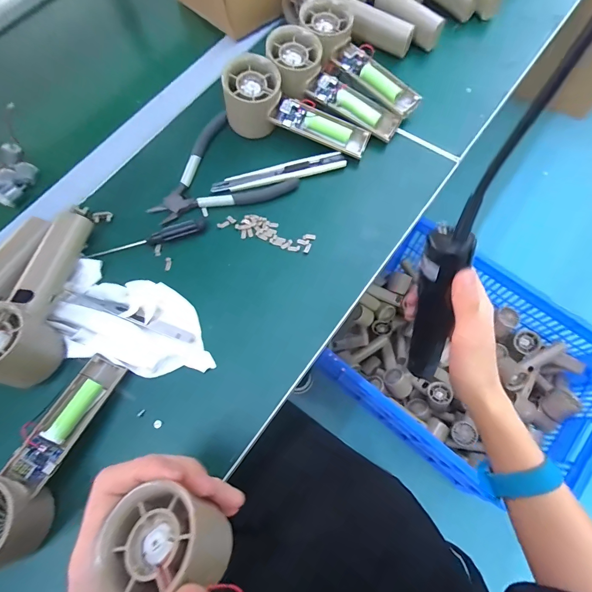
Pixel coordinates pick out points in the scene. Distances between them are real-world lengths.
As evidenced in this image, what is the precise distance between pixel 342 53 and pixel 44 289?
1.255ft

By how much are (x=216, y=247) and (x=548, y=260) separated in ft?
3.965

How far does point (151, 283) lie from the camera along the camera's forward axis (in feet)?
1.005

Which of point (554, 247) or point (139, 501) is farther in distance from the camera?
point (554, 247)

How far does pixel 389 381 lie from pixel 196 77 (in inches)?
28.42

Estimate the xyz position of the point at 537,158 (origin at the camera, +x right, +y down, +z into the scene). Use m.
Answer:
(0.797, -0.455, 1.110)

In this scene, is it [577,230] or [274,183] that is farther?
[577,230]

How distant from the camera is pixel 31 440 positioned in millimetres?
256

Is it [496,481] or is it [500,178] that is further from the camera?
[500,178]

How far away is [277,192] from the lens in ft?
1.154

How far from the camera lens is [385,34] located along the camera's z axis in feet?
1.232

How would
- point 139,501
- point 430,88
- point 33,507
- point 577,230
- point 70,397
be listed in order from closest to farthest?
point 139,501 < point 33,507 < point 70,397 < point 430,88 < point 577,230

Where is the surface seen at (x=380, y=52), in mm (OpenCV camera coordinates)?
(99, -284, 393)

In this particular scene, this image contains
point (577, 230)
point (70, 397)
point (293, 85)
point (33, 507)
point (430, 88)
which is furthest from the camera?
point (577, 230)

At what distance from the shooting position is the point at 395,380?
82.3cm

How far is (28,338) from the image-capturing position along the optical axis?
11.74 inches

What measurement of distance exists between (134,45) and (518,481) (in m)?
1.161

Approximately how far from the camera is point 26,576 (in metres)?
0.499

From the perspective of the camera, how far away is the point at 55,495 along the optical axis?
25.6 centimetres

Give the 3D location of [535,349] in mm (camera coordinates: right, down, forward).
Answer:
(560, 126, 786)

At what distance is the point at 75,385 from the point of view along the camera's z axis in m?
0.280

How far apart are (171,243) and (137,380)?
135mm

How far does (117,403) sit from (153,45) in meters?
1.089
